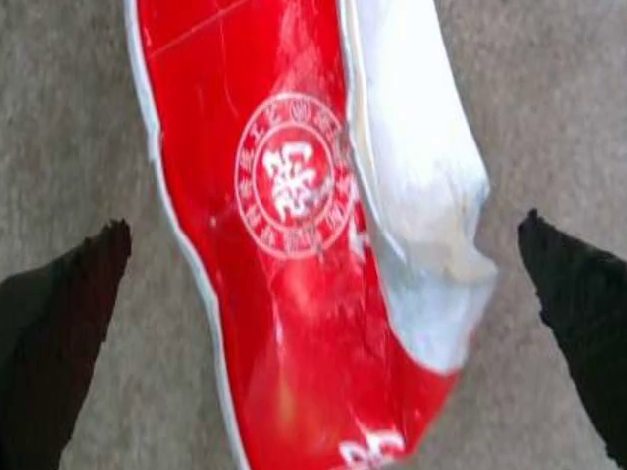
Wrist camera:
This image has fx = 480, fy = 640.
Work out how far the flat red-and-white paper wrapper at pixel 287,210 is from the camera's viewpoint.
Approximately 147 mm.
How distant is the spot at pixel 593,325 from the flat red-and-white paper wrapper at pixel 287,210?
Approximately 82 mm.
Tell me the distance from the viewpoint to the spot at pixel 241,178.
Approximately 150 mm.
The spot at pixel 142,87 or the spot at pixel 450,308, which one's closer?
The spot at pixel 450,308.
